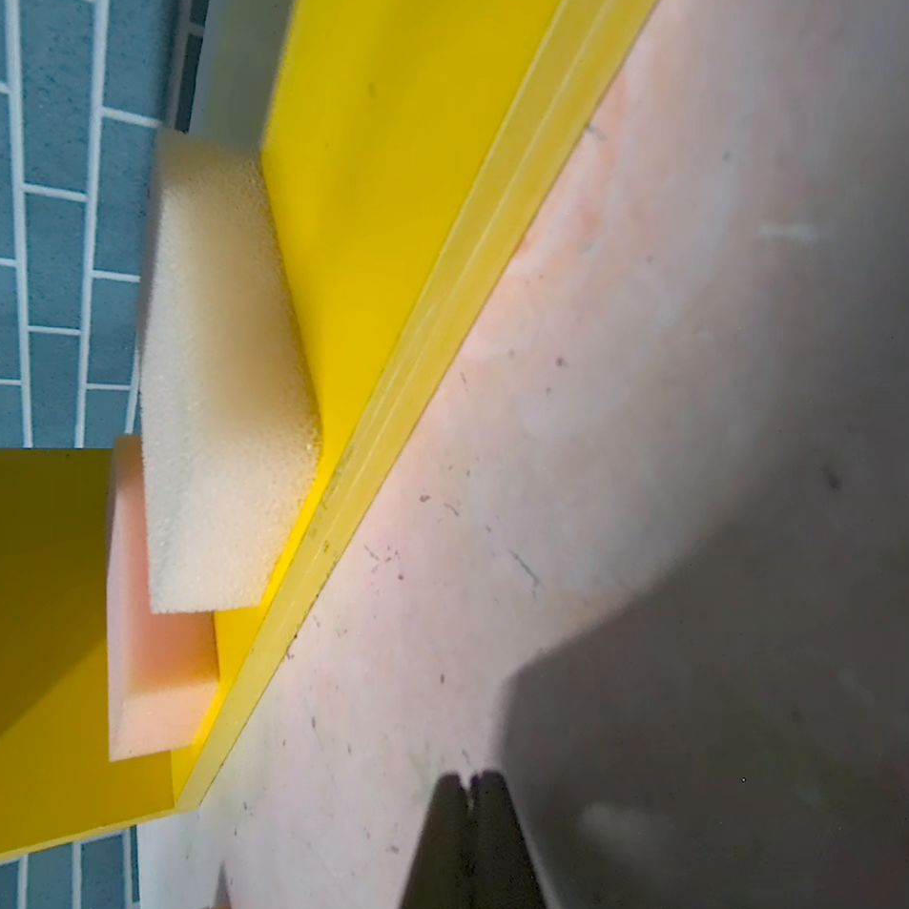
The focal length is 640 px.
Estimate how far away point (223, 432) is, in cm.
13.1
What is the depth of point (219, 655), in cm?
22.3
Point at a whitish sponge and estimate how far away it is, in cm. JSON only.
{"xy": [228, 396], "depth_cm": 13.4}
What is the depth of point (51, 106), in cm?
38.7
